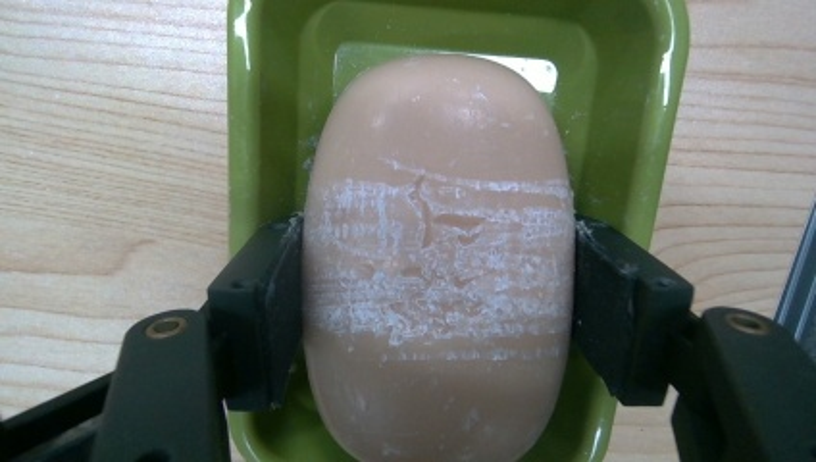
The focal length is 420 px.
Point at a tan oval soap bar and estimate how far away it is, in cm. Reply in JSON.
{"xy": [439, 226], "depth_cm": 7.1}
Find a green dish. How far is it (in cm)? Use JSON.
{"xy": [301, 49], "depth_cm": 10.4}
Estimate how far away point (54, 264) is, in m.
0.130
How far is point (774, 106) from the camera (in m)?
0.119
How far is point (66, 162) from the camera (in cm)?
12.4
